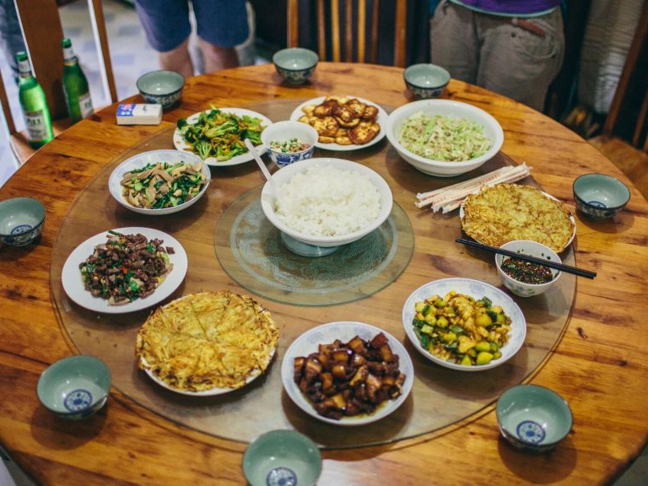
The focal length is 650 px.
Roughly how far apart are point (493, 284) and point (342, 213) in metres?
0.53

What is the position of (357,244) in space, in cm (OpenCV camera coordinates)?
(11, 0, 218)

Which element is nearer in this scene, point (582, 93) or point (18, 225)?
point (18, 225)

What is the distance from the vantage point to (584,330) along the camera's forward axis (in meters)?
1.90

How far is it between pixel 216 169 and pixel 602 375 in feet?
4.98

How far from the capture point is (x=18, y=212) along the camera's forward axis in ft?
7.24

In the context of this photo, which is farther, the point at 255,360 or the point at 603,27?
the point at 603,27

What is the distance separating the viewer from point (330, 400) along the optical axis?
1624 mm

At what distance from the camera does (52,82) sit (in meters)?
3.20

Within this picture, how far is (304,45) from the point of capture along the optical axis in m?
4.84

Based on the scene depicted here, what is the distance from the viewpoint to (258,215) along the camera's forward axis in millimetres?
2279

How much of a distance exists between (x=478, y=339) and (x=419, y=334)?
6.4 inches

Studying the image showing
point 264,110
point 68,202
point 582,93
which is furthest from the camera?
point 582,93

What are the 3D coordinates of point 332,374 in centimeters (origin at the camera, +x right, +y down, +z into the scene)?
(2, 34, 166)

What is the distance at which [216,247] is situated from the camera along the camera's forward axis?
7.07ft

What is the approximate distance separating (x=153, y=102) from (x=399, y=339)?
1.55 meters

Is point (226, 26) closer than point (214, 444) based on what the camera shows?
No

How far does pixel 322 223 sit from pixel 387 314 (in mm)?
364

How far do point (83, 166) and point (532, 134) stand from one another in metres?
1.79

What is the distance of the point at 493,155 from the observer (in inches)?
93.9

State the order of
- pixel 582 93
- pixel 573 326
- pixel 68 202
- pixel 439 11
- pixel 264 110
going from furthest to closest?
pixel 582 93, pixel 439 11, pixel 264 110, pixel 68 202, pixel 573 326

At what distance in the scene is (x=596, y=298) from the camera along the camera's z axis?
2003mm

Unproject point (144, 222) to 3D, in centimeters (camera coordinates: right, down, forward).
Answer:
(-62, -7, 226)
